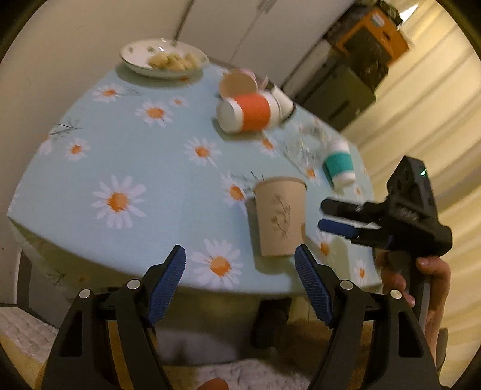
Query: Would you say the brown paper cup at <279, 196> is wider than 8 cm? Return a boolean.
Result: False
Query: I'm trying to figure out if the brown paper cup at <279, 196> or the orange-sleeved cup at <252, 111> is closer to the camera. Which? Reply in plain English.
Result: The brown paper cup, it seems.
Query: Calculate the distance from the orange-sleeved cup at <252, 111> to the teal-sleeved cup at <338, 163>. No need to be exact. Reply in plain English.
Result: Somewhere around 22 cm.
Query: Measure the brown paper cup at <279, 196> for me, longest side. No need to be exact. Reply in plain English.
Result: 9 cm.
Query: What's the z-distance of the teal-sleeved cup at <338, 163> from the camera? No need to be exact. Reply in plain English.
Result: Roughly 35 cm from the viewpoint.
